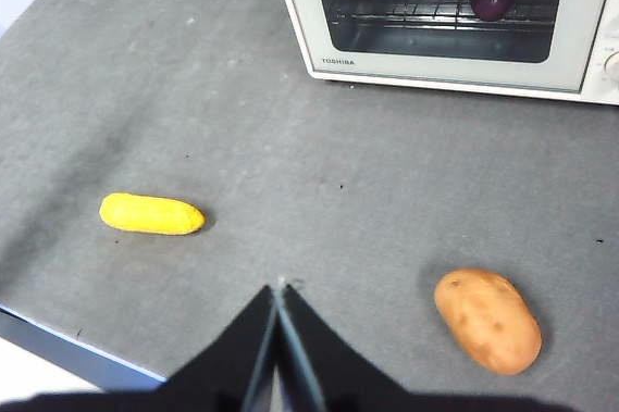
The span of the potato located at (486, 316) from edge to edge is 6 cm.
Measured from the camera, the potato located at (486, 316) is 38 cm away.
